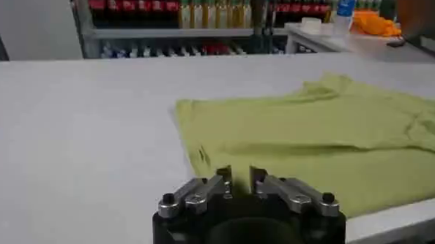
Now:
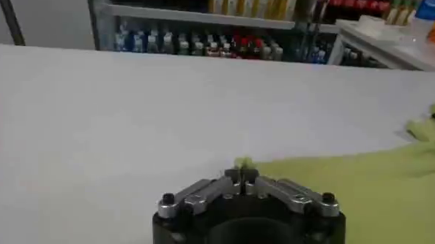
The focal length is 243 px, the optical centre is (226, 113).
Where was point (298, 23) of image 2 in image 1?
[255, 29]
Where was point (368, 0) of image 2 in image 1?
[311, 5]
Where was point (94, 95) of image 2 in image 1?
[102, 83]
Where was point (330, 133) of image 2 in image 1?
[254, 90]
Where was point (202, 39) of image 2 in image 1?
[177, 51]
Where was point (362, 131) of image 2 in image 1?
[276, 87]
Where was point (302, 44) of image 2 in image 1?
[262, 46]
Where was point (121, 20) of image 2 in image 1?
[105, 43]
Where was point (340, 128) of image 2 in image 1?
[262, 87]
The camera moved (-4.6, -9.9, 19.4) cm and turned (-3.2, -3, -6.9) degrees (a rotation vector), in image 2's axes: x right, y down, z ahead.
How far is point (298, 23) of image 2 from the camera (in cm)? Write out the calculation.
Match in image 1: (255, 29)
Lens distortion: small
Without the rotation = (255, 29) rotated by (3.2, 3, 6.9) degrees = (280, 18)
Disparity in x = 280 - 298 = -18 px
Pixels from centre = 280 - 226 = 54 px
Depth = (focal length * move right - pixels from centre * move ahead) / disparity = (243 * (-4.6) - 54 * 19.4) / (-18) = (-1117.8 - 1047.6) / (-18) = -2165.4 / (-18) = 120.3 cm
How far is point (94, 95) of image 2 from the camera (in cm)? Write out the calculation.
Match in image 1: (102, 83)
Lens distortion: small
Without the rotation = (102, 83) rotated by (3.2, 3, 6.9) degrees = (122, 56)
Disparity in y = 56 - 95 = -39 px
Pixels from centre = 56 - 113 = -57 px
Depth = (focal length * move down - pixels from centre * move ahead) / disparity = (243 * (-9.9) - (-57) * 19.4) / (-39) = (-2405.7 - (-1105.8)) / (-39) = -1299.9 / (-39) = 33.3 cm
